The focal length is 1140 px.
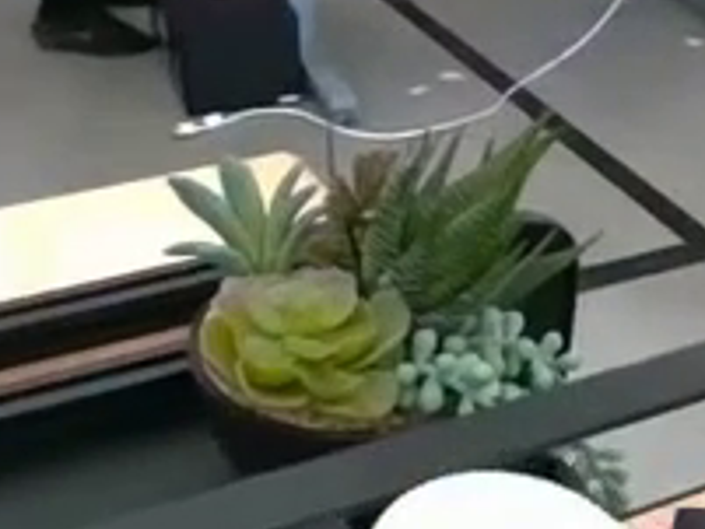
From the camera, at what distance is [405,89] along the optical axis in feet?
8.974

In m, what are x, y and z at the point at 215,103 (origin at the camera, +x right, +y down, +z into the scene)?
(-0.303, -0.357, 2.604)

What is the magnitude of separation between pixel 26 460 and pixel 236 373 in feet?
0.361

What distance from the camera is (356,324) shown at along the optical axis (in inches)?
14.10

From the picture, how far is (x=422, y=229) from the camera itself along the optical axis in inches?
14.31

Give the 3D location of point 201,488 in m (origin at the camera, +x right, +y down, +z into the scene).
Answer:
(-0.053, 0.081, 0.402)

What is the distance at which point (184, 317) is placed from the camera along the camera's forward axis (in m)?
0.475

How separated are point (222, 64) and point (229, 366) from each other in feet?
7.455

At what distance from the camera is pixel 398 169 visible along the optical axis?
392mm

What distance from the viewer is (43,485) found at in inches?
15.89

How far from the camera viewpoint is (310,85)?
8.693ft

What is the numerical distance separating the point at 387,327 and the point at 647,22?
9.589 ft

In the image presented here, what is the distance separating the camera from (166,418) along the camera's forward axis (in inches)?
17.03

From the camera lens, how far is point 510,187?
0.368 meters

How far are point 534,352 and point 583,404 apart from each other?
0.692ft

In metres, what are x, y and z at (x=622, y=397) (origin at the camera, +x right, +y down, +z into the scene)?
(0.040, 0.020, 0.165)
